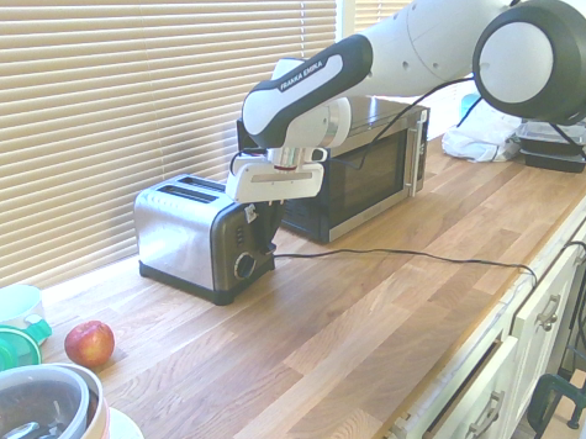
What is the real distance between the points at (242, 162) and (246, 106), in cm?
13.7
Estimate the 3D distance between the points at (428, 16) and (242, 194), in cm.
44.6
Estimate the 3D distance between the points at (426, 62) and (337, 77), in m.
0.110
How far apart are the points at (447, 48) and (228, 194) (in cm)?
46.1
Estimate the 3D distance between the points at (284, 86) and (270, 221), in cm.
32.5
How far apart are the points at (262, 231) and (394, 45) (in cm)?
48.3
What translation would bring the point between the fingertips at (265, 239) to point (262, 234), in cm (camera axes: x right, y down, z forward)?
-0.6, -1.0, -0.9
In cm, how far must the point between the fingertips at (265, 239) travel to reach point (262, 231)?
2.2
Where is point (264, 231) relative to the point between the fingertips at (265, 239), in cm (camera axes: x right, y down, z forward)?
0.0, -1.7, -2.1
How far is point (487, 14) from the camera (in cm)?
51.3
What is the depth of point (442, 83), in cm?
60.6
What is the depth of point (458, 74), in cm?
58.6
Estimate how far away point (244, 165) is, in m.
0.855
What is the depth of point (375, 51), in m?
0.600
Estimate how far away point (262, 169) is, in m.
0.879
